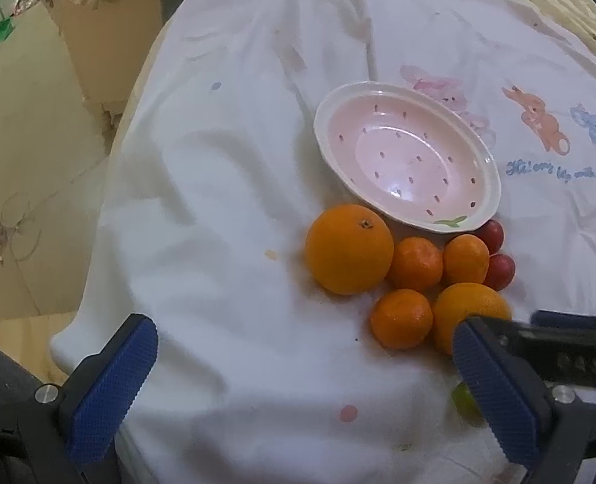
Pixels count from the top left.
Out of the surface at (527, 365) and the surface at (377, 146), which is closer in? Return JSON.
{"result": "surface at (527, 365)"}
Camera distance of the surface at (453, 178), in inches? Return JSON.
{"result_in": 13.4}
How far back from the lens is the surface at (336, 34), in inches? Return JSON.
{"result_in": 17.2}
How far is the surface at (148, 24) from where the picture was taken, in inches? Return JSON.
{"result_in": 25.2}
